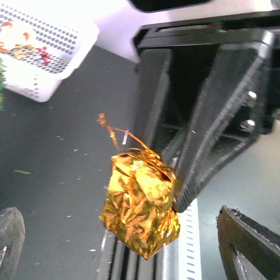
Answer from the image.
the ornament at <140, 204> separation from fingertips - 10 mm
